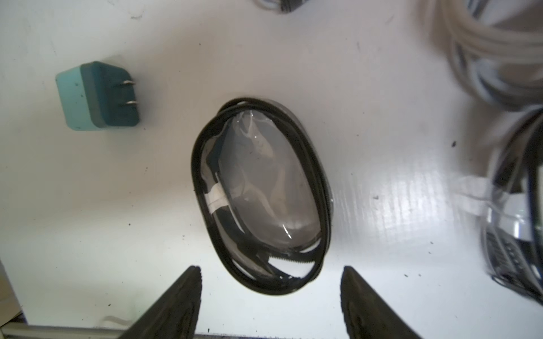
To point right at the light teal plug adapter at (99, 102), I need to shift 11.6 centimetres to the left and 6.8 centimetres up.
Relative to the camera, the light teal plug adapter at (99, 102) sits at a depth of 12.8 centimetres.
